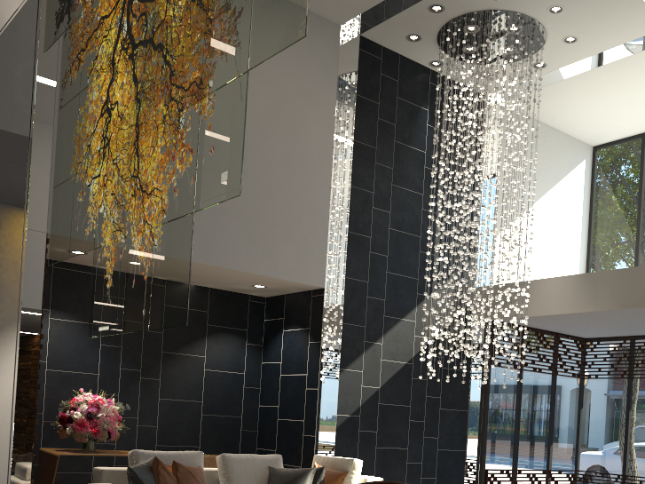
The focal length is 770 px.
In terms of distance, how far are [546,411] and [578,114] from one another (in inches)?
174

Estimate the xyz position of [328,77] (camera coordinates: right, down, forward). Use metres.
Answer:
(0.09, -1.88, 9.71)

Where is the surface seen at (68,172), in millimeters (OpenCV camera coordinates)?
(-1754, -449, 5643)

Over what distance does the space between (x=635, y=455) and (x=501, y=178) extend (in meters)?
4.59

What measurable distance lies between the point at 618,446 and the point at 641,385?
989mm

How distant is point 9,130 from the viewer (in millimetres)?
3015

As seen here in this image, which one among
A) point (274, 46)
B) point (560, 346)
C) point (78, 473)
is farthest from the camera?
point (560, 346)

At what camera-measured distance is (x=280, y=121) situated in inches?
362

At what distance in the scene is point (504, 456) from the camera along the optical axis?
423 inches

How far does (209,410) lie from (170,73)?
5.87 m

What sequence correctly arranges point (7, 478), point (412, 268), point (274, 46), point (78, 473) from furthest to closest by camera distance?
point (412, 268), point (78, 473), point (274, 46), point (7, 478)

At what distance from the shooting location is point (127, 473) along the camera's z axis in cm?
617

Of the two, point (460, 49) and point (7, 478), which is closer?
point (7, 478)

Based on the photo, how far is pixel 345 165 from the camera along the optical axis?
9.68 metres

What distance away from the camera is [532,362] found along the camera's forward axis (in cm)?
1128

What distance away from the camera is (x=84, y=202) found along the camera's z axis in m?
5.30

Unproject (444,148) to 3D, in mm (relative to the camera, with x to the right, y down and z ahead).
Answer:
(1658, -1215, 10783)

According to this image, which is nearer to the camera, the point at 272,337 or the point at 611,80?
the point at 272,337

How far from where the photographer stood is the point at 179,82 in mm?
4344

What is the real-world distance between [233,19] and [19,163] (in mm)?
1384

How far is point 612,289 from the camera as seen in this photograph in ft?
30.8

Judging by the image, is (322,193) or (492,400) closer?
(322,193)

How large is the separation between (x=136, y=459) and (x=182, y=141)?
3490 millimetres
